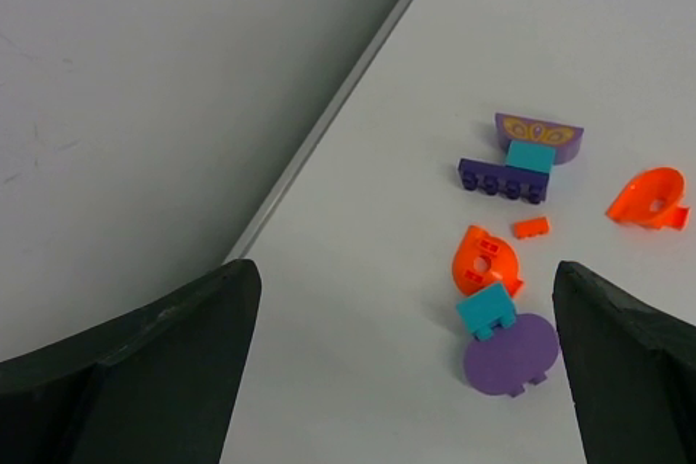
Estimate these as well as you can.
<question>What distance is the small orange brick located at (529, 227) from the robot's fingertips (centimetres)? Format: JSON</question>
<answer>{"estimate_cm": 26.9}</answer>
